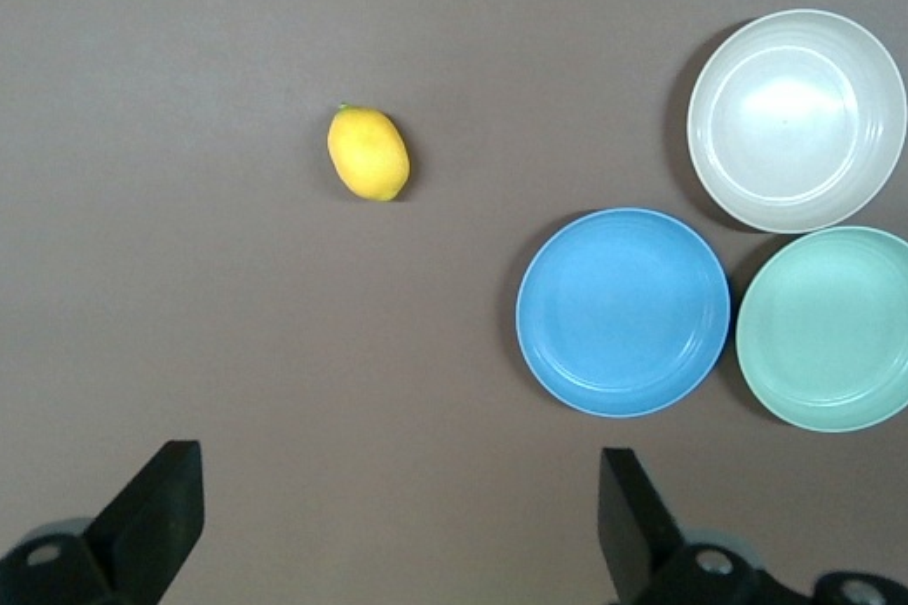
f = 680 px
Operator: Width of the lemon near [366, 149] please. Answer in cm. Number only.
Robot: 6.4
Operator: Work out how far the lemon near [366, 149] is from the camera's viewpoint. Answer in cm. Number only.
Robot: 55.7
